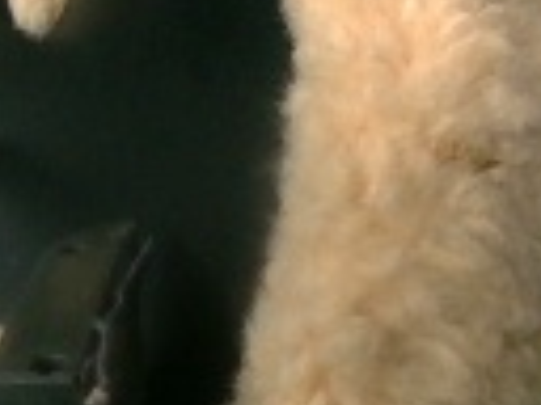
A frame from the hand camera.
[request] Is the spot at (488, 44) more remote from the camera than the spot at (183, 18)?
[reply] no
[request] What distance separates the spot at (319, 86) from the camera?
[reply] 8.2 cm
[request] the depth at the spot at (314, 234)?
[reply] 8.1 cm
[request] Depth reading at the spot at (521, 65)?
[reply] 7.4 cm
[request] Is the spot at (471, 196) out past 10 cm from the camera?
[reply] no
[request] What's the depth to the spot at (234, 386)?
[reply] 8.8 cm
[request] Judging from the image, how far is the spot at (234, 386) from the spot at (521, 65)?
[reply] 3.9 cm
[request] Tell me how far it is between the spot at (314, 234) and the spot at (471, 196).
[reply] 1.4 cm
